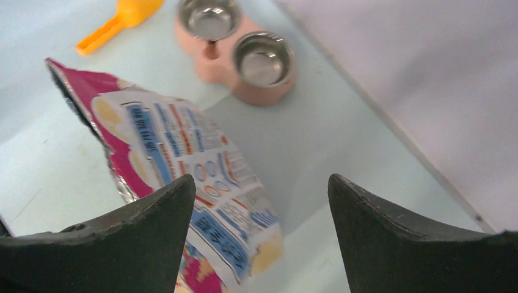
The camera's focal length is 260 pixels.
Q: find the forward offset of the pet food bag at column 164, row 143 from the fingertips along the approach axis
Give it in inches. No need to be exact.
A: 4 inches more.
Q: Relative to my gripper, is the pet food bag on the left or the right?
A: left
